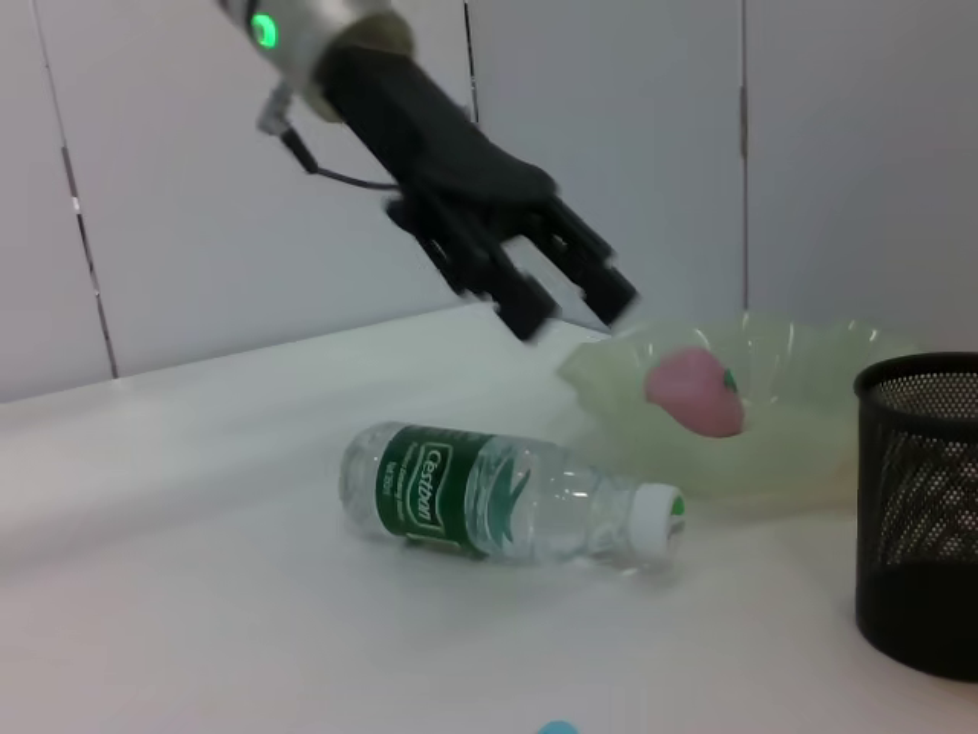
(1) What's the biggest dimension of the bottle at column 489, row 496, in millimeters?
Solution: close to 180 mm
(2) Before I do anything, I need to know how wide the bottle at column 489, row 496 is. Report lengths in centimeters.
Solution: It measures about 6.1 cm.
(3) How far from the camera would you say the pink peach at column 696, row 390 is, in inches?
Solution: The camera is 22.4 in from the pink peach at column 696, row 390.
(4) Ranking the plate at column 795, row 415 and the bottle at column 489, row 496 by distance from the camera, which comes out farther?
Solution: The plate, it's more distant.
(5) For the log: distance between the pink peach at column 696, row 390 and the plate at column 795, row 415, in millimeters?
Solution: Approximately 92 mm.
